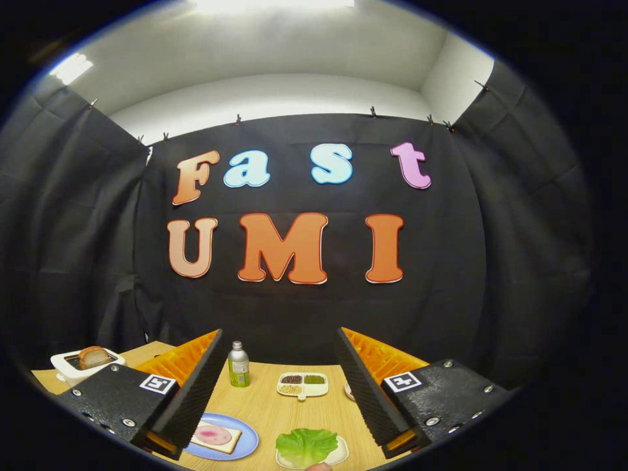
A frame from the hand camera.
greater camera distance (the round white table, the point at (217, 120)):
Not in frame
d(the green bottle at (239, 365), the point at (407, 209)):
910 millimeters
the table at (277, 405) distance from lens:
400 millimeters
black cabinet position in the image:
Black cabinet not visible
